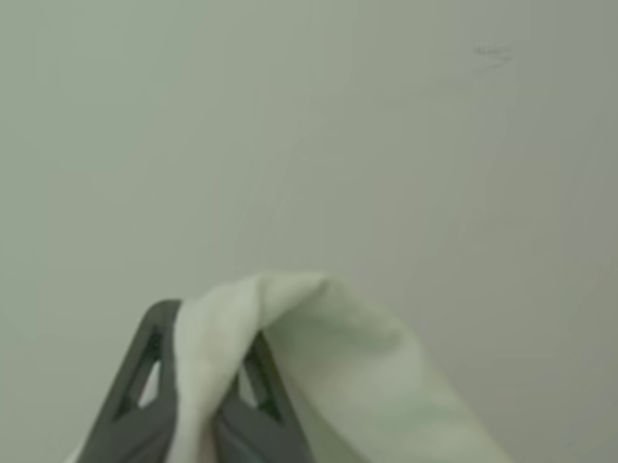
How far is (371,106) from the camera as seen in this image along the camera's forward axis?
1.262 ft

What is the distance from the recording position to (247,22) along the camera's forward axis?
369mm

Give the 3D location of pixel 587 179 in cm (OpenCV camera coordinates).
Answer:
(15.2, -2.9, 39.6)

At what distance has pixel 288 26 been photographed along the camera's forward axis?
1.226ft

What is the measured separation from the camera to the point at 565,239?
1.318 ft

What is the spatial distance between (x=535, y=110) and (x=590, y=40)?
0.047 meters

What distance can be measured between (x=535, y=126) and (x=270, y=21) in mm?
158

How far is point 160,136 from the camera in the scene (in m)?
0.373

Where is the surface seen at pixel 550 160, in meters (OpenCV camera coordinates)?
(0.132, -0.039, 0.394)

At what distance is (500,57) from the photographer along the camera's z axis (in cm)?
38.5

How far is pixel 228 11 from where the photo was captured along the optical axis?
36.7 cm

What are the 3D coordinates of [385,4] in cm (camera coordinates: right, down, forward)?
(4.1, -12.6, 37.9)

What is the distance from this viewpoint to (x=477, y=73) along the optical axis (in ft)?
1.265

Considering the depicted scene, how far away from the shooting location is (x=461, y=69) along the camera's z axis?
38.4 centimetres
